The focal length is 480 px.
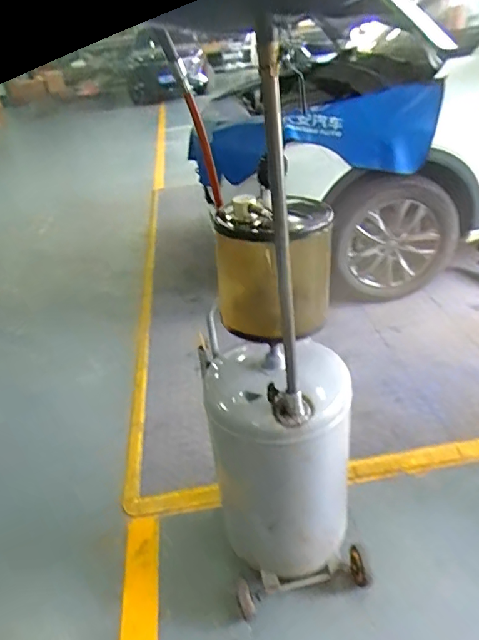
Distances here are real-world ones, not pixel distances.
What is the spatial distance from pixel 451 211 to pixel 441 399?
104.7 centimetres

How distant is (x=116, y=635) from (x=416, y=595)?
0.880 meters

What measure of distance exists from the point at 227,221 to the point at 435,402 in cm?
151.0

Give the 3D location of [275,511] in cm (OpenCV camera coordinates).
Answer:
(9.9, 52.3, 132.6)

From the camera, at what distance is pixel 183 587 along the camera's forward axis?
4.886ft

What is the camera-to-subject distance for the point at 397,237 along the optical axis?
2.658 m

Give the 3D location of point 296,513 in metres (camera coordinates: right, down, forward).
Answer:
(0.155, 0.523, 1.308)

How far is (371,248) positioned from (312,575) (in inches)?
69.08

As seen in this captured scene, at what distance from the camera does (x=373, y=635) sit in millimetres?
1353

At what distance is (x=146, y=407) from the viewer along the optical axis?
2210 mm

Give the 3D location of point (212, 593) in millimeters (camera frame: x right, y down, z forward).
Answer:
(-82, 829, 1467)

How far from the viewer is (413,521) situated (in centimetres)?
165.2

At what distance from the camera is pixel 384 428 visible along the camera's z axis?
2.045m

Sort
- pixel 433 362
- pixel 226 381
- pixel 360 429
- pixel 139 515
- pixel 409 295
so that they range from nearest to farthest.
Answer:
pixel 226 381 → pixel 139 515 → pixel 360 429 → pixel 433 362 → pixel 409 295

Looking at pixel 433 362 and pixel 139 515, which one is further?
pixel 433 362

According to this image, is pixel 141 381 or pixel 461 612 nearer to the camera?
pixel 461 612

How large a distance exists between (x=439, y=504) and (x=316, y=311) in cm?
100.8

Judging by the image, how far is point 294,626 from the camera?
1.395m

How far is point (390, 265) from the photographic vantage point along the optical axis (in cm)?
274.7

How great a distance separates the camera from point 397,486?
1777mm

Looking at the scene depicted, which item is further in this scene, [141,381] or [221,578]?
[141,381]

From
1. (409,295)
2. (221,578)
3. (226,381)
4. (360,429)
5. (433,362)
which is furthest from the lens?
(409,295)

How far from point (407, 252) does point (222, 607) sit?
2027mm
